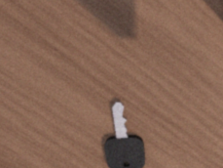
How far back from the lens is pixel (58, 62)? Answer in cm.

17.4 cm.

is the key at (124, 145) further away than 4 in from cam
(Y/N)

Y.

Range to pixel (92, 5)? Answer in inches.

6.3 in.

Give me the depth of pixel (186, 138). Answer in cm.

18.2 cm.

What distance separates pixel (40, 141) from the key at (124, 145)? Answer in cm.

5.0 cm.

